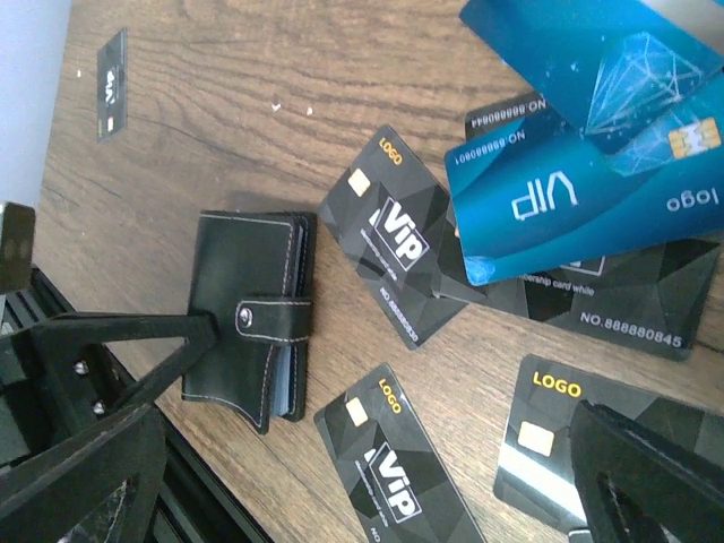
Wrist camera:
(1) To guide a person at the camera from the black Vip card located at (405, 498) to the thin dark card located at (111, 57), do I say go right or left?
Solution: Left.
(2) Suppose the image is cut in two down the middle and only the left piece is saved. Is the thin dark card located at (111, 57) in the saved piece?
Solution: Yes.
